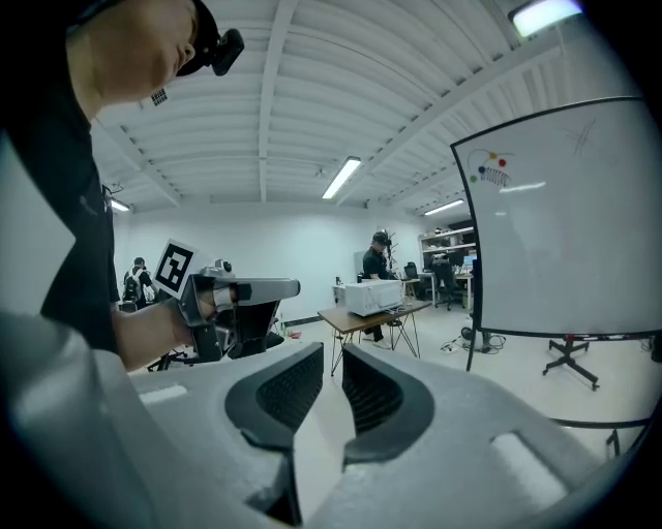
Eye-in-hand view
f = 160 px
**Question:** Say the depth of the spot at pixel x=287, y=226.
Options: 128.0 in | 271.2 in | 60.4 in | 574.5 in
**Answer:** 128.0 in

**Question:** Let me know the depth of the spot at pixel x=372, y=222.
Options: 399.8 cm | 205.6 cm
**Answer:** 399.8 cm

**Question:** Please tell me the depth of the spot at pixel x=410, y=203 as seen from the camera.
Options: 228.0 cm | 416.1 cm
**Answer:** 416.1 cm

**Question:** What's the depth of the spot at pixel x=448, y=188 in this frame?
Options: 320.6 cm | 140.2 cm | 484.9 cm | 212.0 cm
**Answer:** 320.6 cm

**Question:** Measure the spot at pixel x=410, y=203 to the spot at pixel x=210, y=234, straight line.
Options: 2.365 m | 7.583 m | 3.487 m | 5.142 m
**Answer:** 5.142 m

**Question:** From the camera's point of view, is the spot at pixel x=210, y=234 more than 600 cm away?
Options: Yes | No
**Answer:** No

